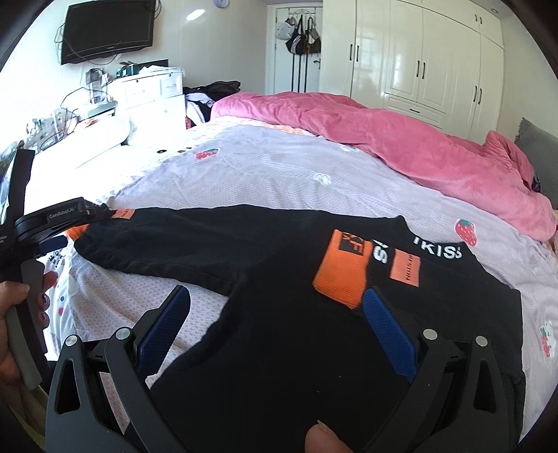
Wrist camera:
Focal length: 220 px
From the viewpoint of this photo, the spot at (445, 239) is 27.8 centimeters away.
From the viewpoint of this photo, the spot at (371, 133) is 52.5 centimeters away.
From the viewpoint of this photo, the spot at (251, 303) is 17.8 centimeters away.
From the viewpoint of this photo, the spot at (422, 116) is 182.9 centimeters away.
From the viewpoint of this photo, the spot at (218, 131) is 66.2 centimeters away.
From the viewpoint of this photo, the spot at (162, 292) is 19.2 centimeters away.
